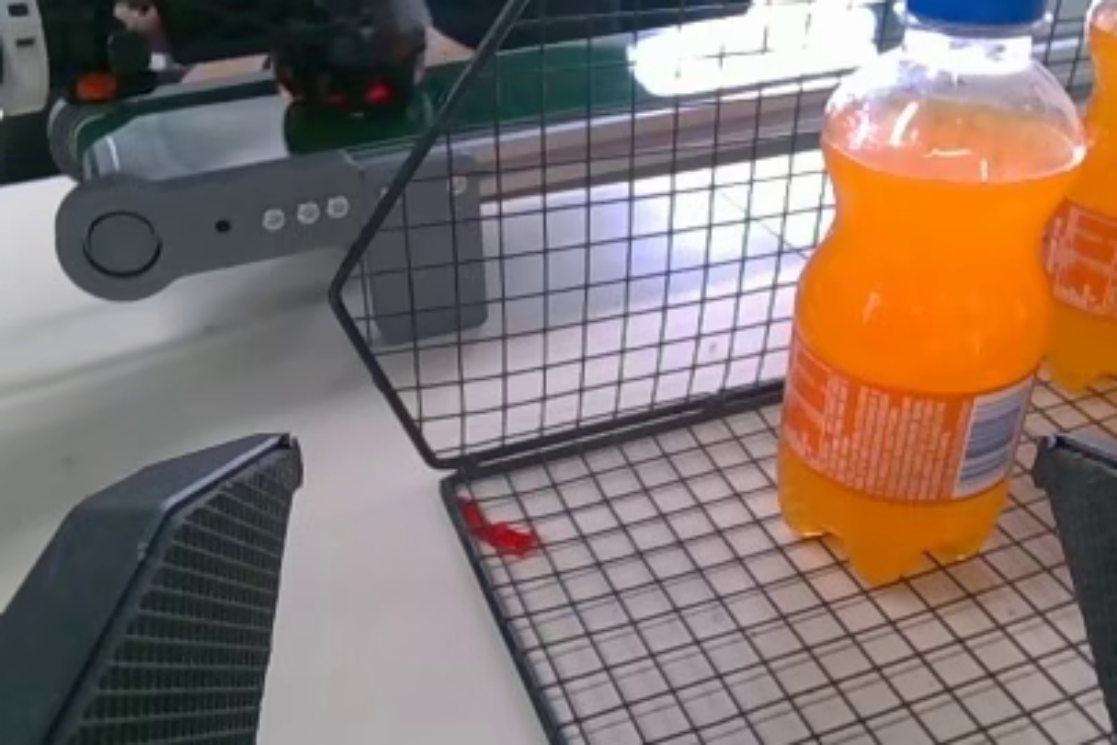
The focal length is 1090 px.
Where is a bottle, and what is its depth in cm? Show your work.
Pixel: (950, 136)
Edge pixels: (825, 237), (1040, 272)
Span in pixels = √((1040 − 825)² + (272 − 237)²) = 218 px
Actual span ≈ 5.0 cm
Depth = focal length × actual span ÷ span in pixels = 1090 × 5.0 ÷ 218 = 25.0 cm
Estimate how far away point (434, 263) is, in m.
0.404
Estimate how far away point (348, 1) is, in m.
0.354
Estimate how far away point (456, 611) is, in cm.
29.3
